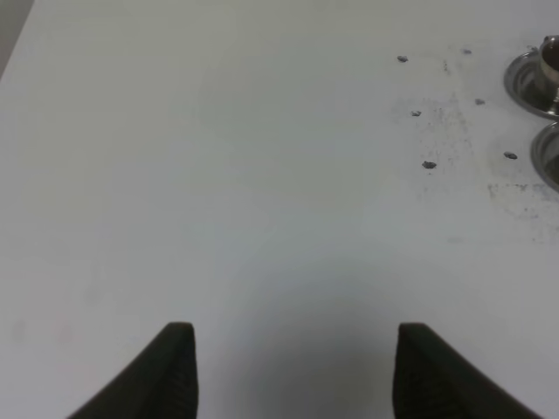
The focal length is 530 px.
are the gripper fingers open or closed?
they're open, with a wide gap between them.

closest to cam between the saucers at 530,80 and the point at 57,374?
point at 57,374

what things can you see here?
two round metal dishes, a metal cup-like object, some small dark bits and specks, a pale tabletop and two dark gripper fingers.

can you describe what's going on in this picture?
it's a view down onto a mostly bare, pale surface, with two dark gripper fingers poking in at the bottom. over at the right edge there are a couple of round metal dishes, partly cut off, and one has a metal cup-like thing on it. near them are some small dark bits and a scatter of dark specks.

